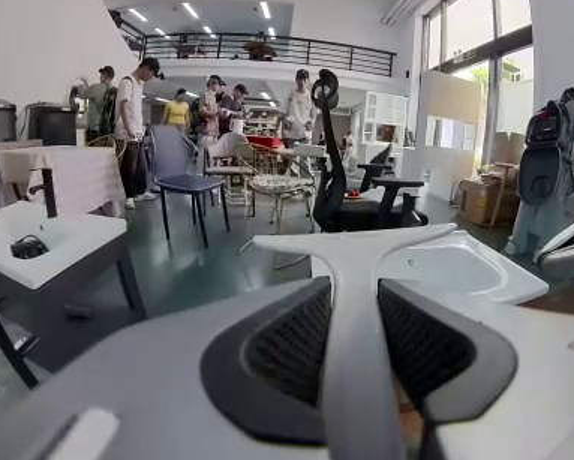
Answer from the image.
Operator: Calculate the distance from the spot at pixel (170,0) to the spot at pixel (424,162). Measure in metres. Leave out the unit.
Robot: 7.81
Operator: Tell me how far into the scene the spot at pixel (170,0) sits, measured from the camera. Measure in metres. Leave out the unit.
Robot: 4.25
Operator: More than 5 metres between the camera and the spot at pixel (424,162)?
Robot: nope
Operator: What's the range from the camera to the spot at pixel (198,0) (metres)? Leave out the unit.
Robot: 4.34
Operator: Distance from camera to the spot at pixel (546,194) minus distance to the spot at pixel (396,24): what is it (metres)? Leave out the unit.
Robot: -3.33
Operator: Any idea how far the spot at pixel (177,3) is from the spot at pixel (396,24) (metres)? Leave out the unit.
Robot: 6.60
